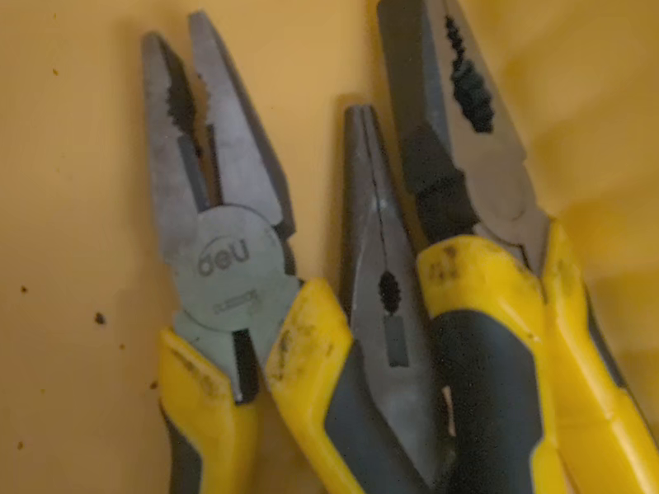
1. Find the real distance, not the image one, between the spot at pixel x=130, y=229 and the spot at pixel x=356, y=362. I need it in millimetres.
58 mm
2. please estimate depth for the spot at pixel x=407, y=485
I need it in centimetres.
10.0 cm
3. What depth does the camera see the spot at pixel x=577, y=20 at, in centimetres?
12.9 cm
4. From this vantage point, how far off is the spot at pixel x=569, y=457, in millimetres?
137 mm
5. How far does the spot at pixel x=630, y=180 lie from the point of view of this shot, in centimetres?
13.0 cm
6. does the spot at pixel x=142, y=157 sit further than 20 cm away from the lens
No
